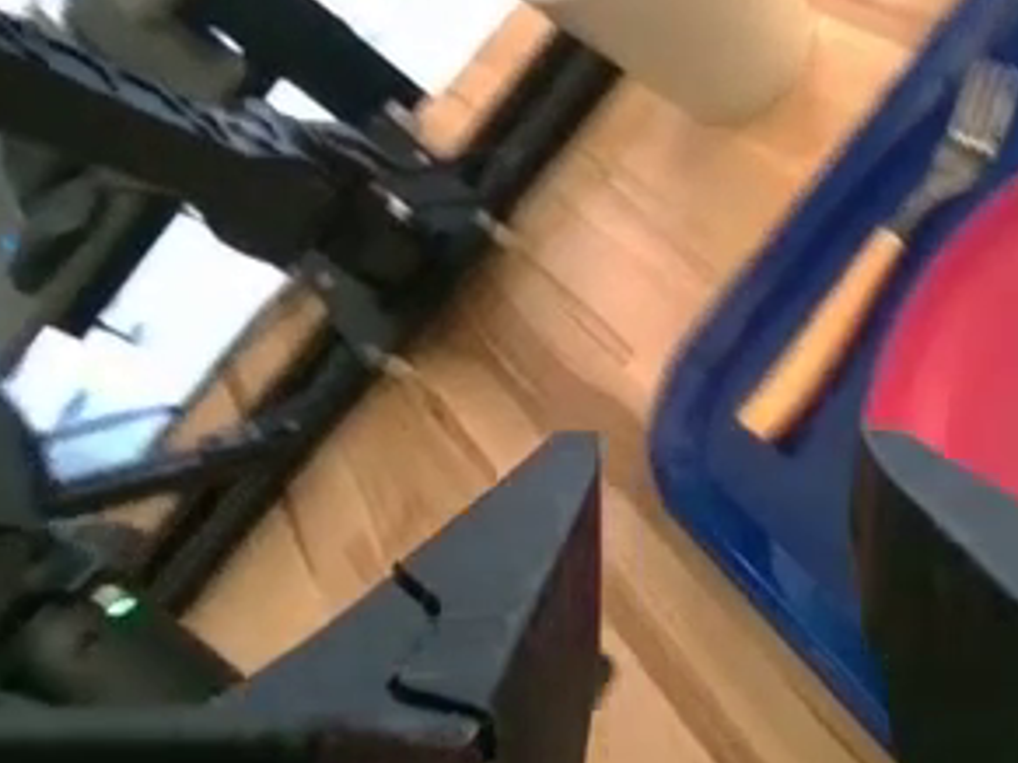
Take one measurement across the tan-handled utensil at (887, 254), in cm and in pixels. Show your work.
True size ≈ 20.7 cm
Edge pixels: (764, 437), (1013, 69)
Apparent size = √((1013 − 764)² + (437 − 69)²) = 444 px
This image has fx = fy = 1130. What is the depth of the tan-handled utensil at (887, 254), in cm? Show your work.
Depth = focal length × true size / apparent size = 1130 × 20.7 / 444 = 52.7 cm
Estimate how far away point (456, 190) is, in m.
0.73
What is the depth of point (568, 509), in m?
0.08
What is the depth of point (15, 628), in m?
0.26
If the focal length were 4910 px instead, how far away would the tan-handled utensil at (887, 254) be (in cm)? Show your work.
Depth = focal length × true size / apparent size = 4910 × 20.7 / 444 = 228.9 cm
